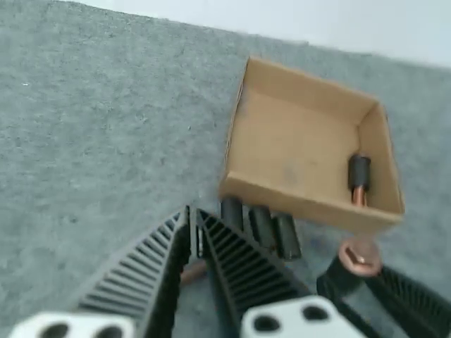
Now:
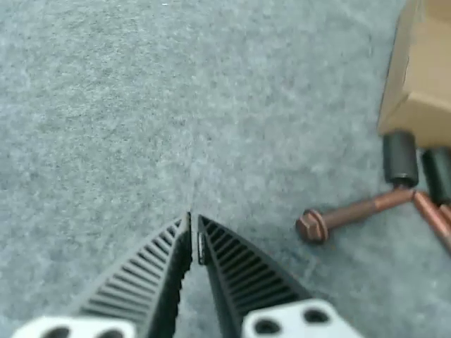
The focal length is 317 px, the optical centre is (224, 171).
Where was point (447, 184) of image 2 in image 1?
[263, 236]
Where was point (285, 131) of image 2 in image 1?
[141, 201]
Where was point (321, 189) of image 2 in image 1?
hidden
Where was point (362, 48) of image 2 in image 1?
[207, 121]
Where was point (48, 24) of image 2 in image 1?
out of view
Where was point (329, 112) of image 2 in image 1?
[179, 180]
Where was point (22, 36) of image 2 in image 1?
out of view
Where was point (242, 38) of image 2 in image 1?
[103, 115]
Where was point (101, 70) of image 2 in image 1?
out of view
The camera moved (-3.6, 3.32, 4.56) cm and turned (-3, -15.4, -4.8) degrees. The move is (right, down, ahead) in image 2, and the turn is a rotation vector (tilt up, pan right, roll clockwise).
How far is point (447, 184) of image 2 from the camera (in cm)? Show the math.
In image 1: (263, 236)
Lens distortion: small
Corrected for the turn = (263, 236) rotated by (3, 15.4, 4.8) degrees = (348, 230)
Disparity in x = 348 - 447 = -99 px
Pixels from centre = 348 - 224 = 124 px
Depth = (focal length * move right - pixels from centre * move ahead) / disparity = (317 * (-3.6) - 124 * 4.56) / (-99) = (-1141.2 - 565.44) / (-99) = -1706.64 / (-99) = 17.2 cm
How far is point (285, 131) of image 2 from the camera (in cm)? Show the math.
In image 1: (141, 201)
Lens distortion: small
Corrected for the turn = (141, 201) rotated by (3, 15.4, 4.8) degrees = (227, 180)
Disparity in x = 227 - 285 = -58 px
Pixels from centre = 227 - 224 = 3 px
Depth = (focal length * move right - pixels from centre * move ahead) / disparity = (317 * (-3.6) - 3 * 4.56) / (-58) = (-1141.2 - 13.68) / (-58) = -1154.88 / (-58) = 19.9 cm
